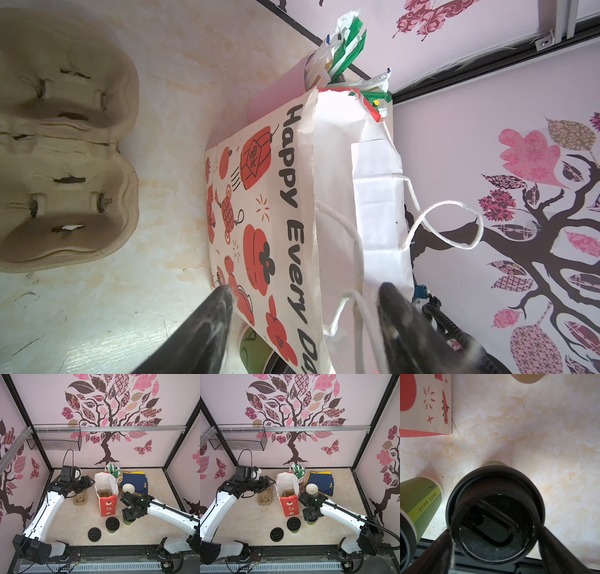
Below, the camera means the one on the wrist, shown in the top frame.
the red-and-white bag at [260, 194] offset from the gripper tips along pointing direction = 9.3 centimetres.
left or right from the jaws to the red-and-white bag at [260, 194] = Left.
